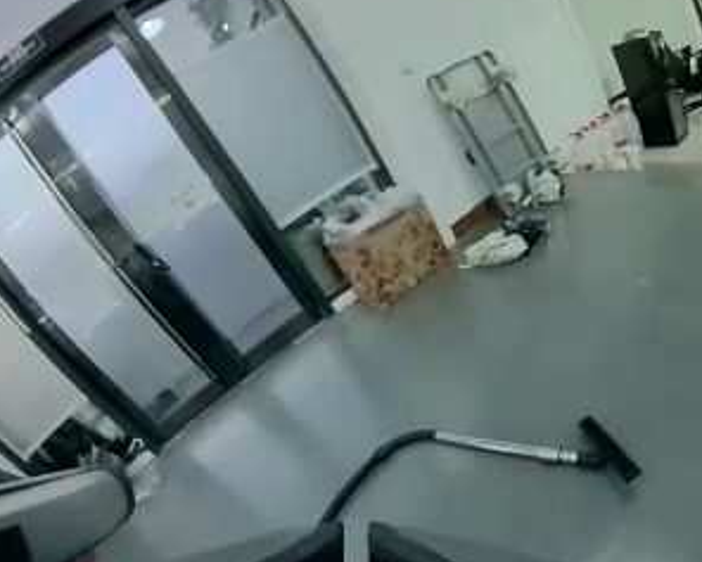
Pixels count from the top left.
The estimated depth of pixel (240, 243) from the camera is 2.33 m.
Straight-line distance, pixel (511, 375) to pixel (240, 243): 1.81 m.
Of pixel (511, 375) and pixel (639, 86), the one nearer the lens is pixel (511, 375).
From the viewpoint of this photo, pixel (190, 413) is 2.30 m away.
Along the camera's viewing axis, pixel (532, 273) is 1.73 m out.
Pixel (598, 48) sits 2.88 m from the camera.
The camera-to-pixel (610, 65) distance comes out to 2.95 m.
